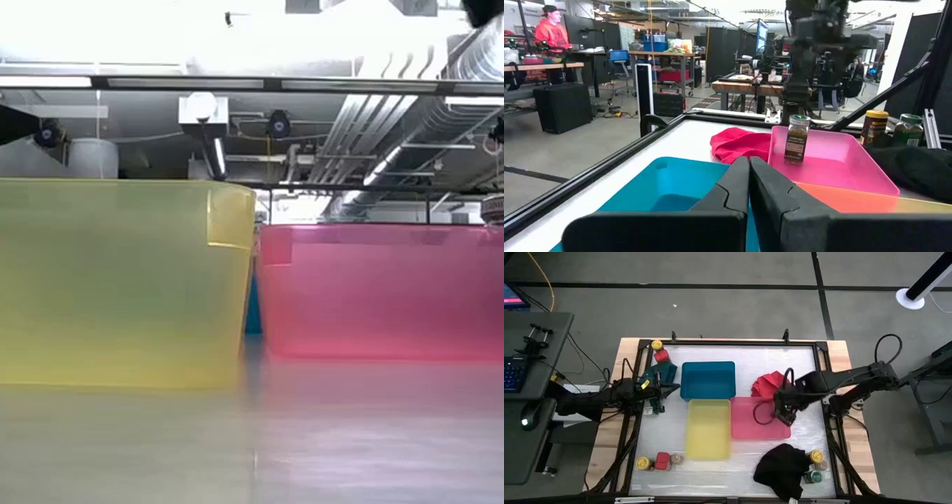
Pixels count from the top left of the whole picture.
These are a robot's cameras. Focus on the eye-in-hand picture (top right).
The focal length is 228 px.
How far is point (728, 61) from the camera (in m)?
3.58
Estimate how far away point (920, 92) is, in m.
0.63
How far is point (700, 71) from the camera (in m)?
4.82
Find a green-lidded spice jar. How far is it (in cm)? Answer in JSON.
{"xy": [796, 139], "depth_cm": 49.4}
